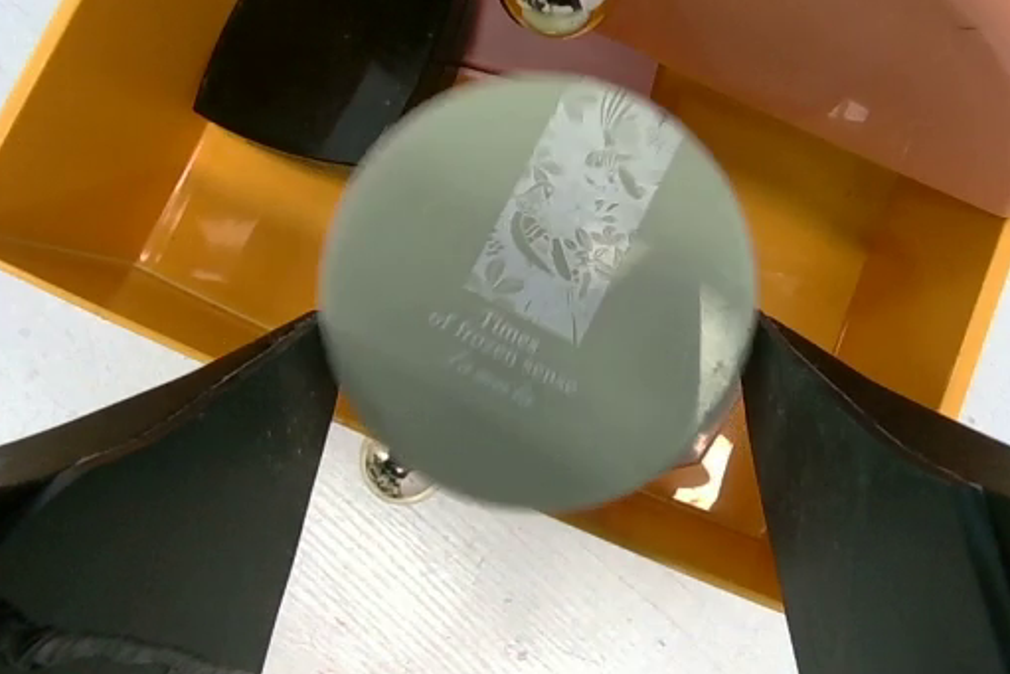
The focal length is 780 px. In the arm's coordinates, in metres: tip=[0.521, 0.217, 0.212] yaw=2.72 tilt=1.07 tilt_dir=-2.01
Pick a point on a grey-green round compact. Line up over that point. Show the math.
Grey-green round compact: at (538, 273)
Where the gripper would land: (539, 331)
Error right in the picture ~ -0.001 m
Error up in the picture ~ 0.009 m
Picture right, in the arm's axes = (cos(yaw), sin(yaw)) = (cos(2.72), sin(2.72)) = (-0.912, 0.409)
Picture up, in the arm's axes = (-sin(yaw), cos(yaw)) = (-0.409, -0.912)
Move = error right * picture right + error up * picture up = -0.001 * (-0.912, 0.409) + 0.009 * (-0.409, -0.912) = (-0.003, -0.009) m
Goal = tip + move = (0.521, 0.217) + (-0.003, -0.009) = (0.518, 0.208) m
Length of the move = sqrt((-0.003)**2 + (-0.009)**2) = 0.009 m
Lined up before the move (within 0.02 m)? 0.009 < 0.02, so yes
